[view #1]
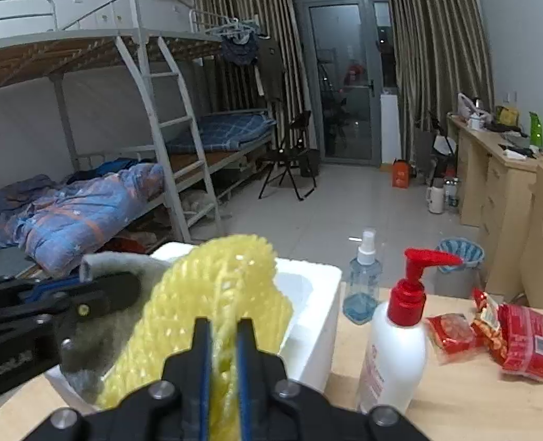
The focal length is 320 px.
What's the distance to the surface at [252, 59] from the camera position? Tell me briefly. 2.65m from the camera.
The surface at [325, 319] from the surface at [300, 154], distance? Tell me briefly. ~2.85m
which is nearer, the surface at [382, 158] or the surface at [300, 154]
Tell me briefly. Pretty sure it's the surface at [300, 154].
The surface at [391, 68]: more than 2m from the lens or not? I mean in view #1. yes
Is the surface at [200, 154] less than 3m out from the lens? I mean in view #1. yes
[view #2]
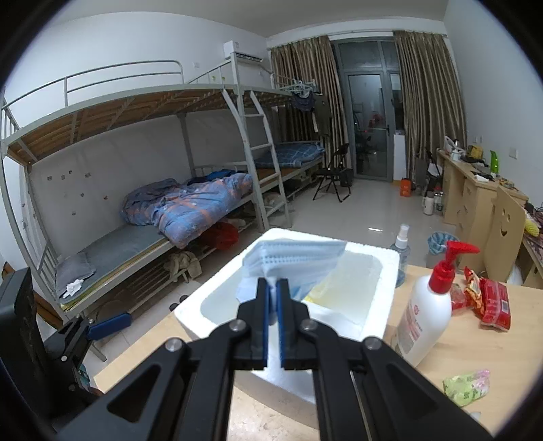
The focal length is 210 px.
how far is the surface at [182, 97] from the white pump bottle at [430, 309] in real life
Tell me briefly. It's about 1.97m.
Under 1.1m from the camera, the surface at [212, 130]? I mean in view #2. no
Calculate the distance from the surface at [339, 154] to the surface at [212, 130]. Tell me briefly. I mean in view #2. It's about 1.71m.
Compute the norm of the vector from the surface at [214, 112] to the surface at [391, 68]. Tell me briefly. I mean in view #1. Somewhere around 2.21m.
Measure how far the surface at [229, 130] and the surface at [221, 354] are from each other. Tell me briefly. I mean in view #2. About 3.16m, straight-line.
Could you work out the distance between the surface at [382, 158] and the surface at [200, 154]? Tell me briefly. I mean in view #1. Somewhere around 2.31m.
